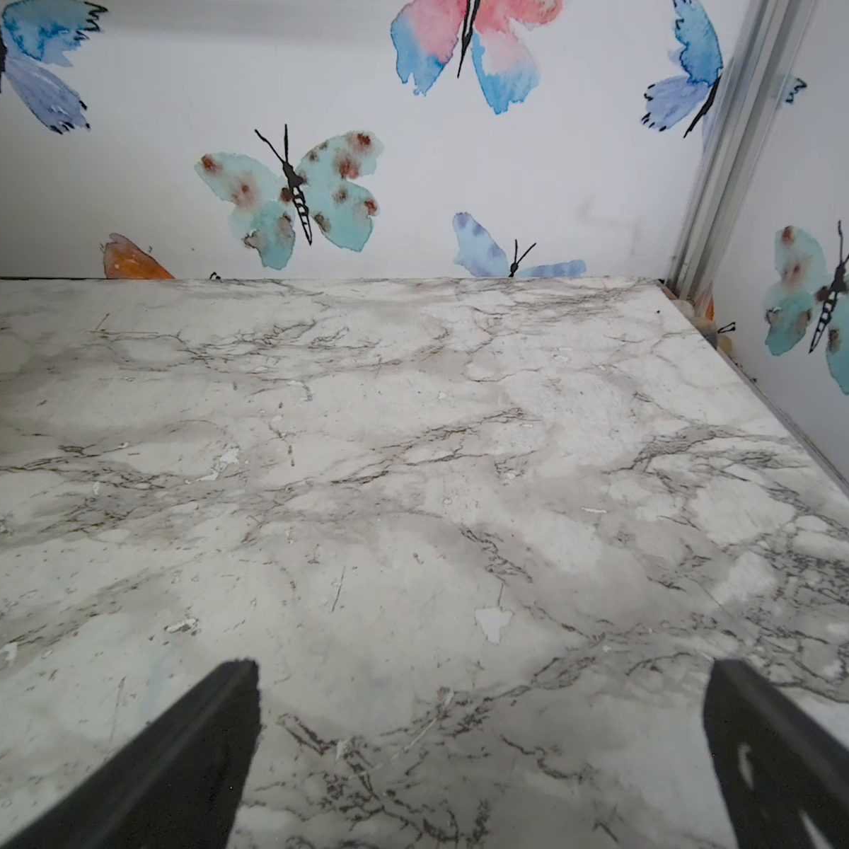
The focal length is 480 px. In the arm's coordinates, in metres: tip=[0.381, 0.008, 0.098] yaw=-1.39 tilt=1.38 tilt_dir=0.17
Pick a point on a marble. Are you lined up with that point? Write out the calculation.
Marble: at (463, 497)
Spot straight below the gripper: (452, 833)
Error right in the picture ≈ 0.002 m
Error up in the picture ≈ 0.131 m
Picture right, in the arm's axes = (cos(yaw), sin(yaw)) = (cos(-1.39), sin(-1.39)) = (0.180, -0.984)
Picture up, in the arm's axes = (-sin(yaw), cos(yaw)) = (0.984, 0.180)
Move = error right · picture right + error up · picture up = 0.002 · (0.180, -0.984) + 0.131 · (0.984, 0.180) = (0.129, 0.022) m
Goal = tip + move = (0.381, 0.008) + (0.129, 0.022) = (0.510, 0.030) m
Distance to move = √(0.129² + 0.022²) = 0.131 m
Lined up (within 0.02 m)? 0.131 ≥ 0.02, so no
